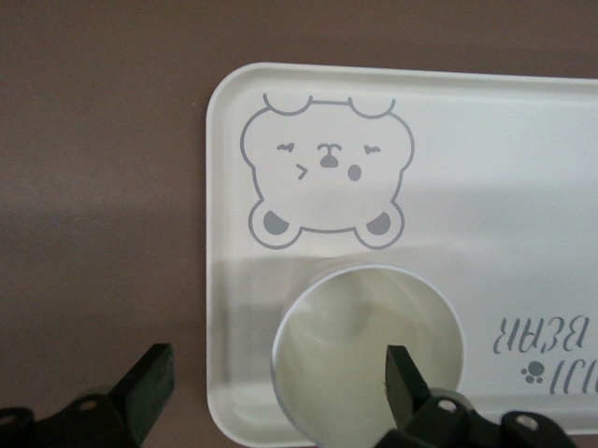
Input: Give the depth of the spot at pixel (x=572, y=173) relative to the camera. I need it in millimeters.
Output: Approximately 228 millimeters.
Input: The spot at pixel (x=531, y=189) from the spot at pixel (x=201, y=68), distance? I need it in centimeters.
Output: Best guess: 21.5 centimeters.
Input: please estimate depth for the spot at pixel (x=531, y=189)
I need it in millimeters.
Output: 227 millimeters or so.
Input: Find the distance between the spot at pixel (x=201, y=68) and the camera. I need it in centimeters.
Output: 20.8 centimeters from the camera.
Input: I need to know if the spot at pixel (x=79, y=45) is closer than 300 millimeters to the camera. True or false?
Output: True.
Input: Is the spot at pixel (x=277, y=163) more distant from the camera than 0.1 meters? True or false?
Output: True.
